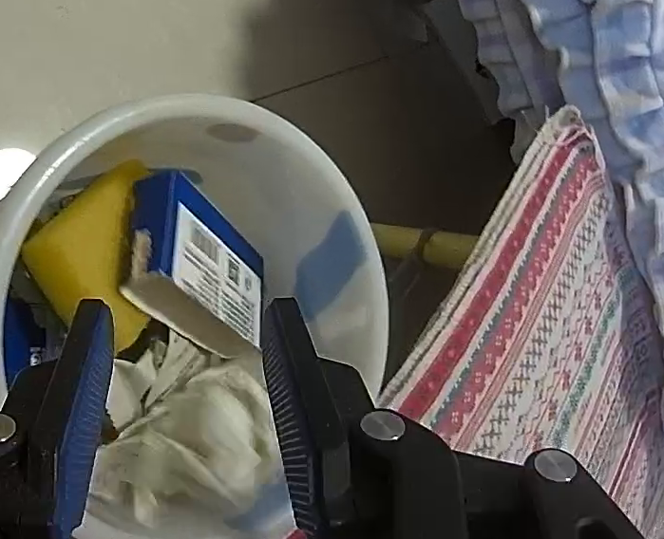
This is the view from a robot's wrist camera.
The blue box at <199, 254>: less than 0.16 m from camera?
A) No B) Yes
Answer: A
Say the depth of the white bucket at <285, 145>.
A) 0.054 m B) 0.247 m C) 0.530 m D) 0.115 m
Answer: B
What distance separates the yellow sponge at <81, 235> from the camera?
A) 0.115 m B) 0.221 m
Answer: B
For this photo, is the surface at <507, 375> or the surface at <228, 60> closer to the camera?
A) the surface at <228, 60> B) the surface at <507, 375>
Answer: B
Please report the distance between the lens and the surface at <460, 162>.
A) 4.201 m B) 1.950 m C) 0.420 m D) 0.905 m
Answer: D
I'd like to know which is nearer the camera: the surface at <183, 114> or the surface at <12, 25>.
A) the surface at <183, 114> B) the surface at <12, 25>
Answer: A
